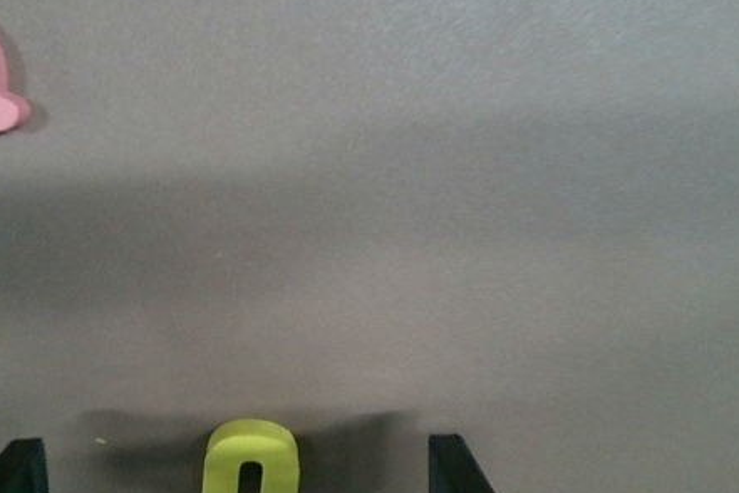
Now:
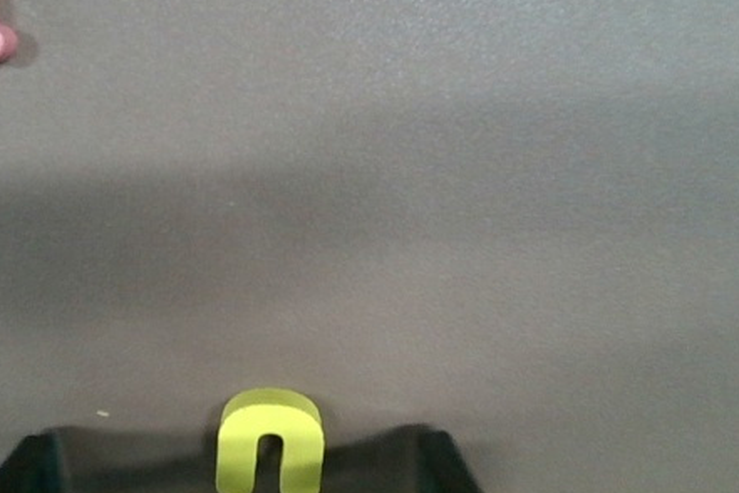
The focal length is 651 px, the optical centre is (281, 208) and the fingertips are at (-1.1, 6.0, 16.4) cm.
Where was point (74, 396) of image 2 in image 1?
[68, 387]
